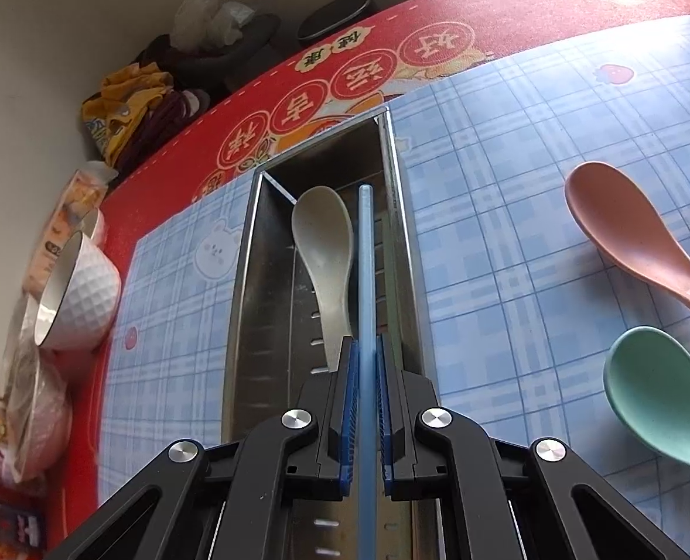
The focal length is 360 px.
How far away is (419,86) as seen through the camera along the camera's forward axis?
0.242m

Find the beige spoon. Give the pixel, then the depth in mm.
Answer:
(322, 248), 199 mm

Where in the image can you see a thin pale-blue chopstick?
(365,260)

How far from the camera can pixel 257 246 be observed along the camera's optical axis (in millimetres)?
198

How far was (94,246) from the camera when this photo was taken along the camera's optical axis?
0.341 meters

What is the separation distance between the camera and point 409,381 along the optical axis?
0.096m

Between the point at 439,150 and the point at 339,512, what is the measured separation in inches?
8.10

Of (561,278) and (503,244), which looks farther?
(503,244)

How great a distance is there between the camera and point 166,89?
2.298 feet

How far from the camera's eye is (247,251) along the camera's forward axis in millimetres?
192

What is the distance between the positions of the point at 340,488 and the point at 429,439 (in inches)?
0.89

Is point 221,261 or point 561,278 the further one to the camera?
point 221,261

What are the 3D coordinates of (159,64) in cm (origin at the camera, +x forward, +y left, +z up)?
(73.0, 49.6, 55.2)

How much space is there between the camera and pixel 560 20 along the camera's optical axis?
0.198 metres

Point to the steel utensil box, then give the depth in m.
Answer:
(246, 284), 0.183 m

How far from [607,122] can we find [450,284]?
0.438 ft

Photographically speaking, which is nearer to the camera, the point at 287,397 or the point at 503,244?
the point at 503,244

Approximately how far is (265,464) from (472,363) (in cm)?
10.6

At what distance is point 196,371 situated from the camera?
0.235m

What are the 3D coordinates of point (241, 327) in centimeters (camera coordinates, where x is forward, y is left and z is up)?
(17.1, 5.1, -2.3)
